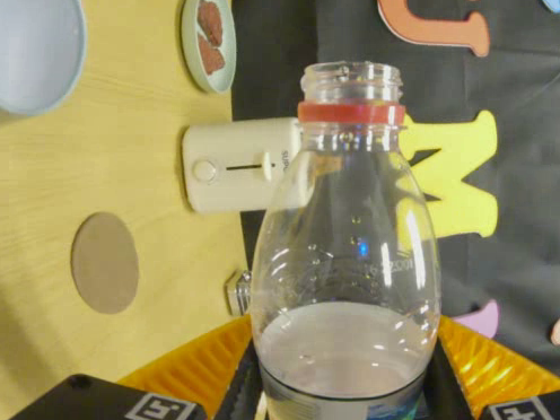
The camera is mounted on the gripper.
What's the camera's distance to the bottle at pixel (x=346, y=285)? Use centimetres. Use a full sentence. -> The depth of the bottle at pixel (x=346, y=285) is 9.6 cm.
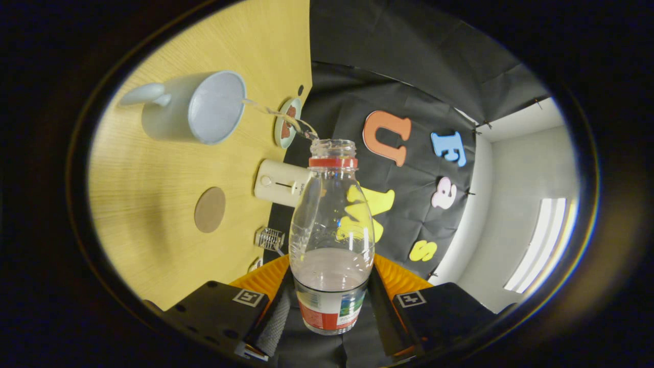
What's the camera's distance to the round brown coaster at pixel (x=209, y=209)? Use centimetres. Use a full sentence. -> The depth of the round brown coaster at pixel (x=209, y=209) is 24.1 cm.
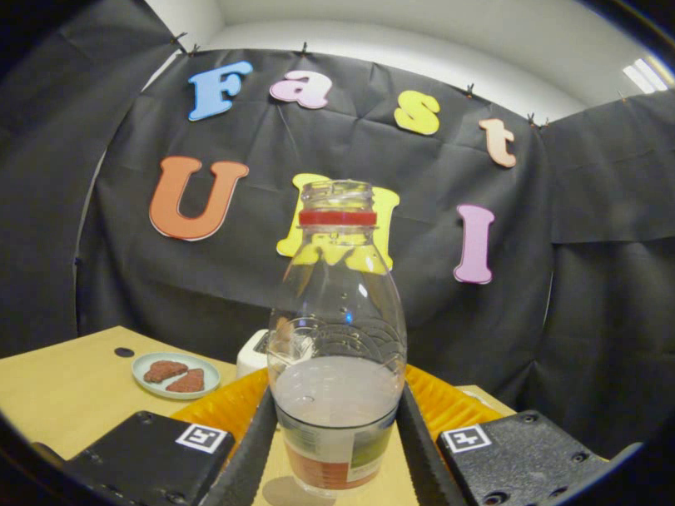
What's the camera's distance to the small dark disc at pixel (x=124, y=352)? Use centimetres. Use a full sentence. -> The depth of the small dark disc at pixel (x=124, y=352) is 50.2 cm.
